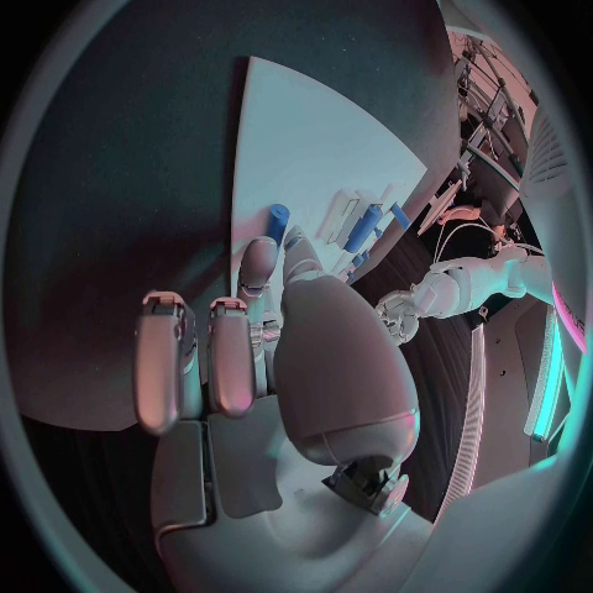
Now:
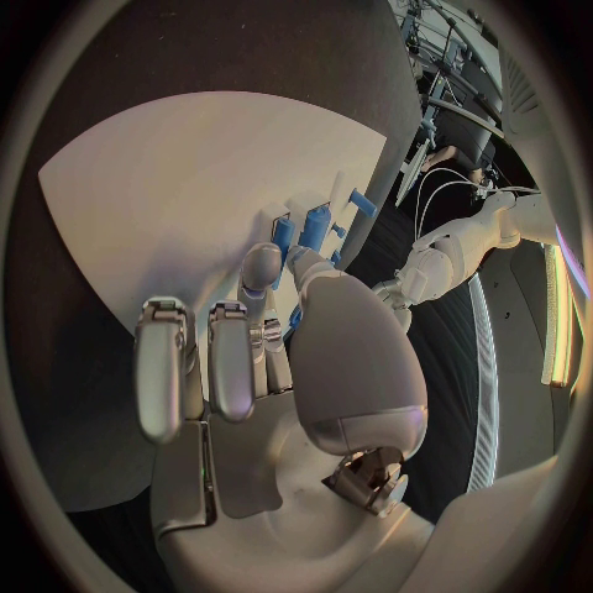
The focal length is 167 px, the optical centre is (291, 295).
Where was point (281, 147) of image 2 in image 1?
[367, 152]
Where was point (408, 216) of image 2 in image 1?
[426, 249]
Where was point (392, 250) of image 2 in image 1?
[406, 275]
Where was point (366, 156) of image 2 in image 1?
[409, 179]
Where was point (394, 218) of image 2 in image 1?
[413, 246]
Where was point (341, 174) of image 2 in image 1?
[391, 187]
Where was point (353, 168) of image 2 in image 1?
[399, 185]
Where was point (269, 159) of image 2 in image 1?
[359, 157]
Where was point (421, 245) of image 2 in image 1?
[437, 268]
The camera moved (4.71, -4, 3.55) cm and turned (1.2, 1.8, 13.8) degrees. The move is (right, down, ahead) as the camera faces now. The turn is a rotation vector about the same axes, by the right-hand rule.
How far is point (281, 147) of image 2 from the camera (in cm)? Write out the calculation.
Same point in image 1: (367, 152)
Lens distortion: too large to triangulate
Depth ≈ 9.5 cm
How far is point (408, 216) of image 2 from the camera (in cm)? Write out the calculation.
Same point in image 1: (426, 249)
Lens distortion: too large to triangulate
Depth ≈ 186.2 cm
